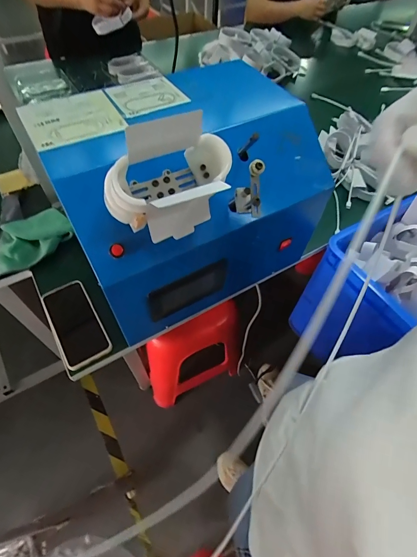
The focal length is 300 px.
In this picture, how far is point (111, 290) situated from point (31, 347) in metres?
0.858

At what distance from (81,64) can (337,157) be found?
101.5 centimetres

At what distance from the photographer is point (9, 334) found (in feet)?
3.370

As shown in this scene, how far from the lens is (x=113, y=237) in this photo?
1.243ft

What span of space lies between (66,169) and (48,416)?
1269mm

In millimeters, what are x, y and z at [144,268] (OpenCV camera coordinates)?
(-83, -13, 392)

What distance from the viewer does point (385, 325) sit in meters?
0.634

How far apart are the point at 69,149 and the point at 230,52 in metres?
0.987

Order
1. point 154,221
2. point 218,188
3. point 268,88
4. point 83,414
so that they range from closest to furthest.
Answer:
point 218,188
point 154,221
point 268,88
point 83,414

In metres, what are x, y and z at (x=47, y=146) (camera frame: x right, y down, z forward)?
(-0.210, -0.172, 0.394)

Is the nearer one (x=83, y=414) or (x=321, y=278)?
(x=321, y=278)

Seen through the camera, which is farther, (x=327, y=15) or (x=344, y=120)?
(x=327, y=15)

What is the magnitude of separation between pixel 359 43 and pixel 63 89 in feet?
4.153

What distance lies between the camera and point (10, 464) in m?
1.125

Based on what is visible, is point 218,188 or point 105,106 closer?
point 218,188

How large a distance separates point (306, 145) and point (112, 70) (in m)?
0.988

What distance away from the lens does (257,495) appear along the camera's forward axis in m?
0.353

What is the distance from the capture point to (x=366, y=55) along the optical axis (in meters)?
1.357

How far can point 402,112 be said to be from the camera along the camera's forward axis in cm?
21.4

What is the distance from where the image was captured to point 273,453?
1.176 ft

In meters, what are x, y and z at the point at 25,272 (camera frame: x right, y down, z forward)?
(-0.384, -0.012, 0.632)

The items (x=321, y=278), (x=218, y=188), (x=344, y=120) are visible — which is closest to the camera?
(x=218, y=188)

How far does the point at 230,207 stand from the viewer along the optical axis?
1.436ft
